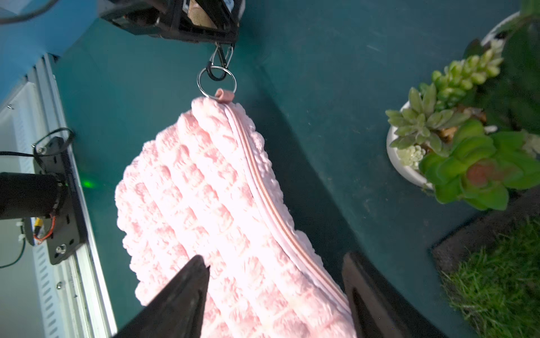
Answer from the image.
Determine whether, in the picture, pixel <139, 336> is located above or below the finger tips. In the picture, pixel <139, 336> is below the finger tips.
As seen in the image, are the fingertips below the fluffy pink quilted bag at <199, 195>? Yes.
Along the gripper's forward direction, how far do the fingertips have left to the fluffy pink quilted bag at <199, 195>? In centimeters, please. That'd be 7.6 cm.
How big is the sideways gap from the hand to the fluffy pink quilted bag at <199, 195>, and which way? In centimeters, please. Best guess: 6.4 cm to the left.
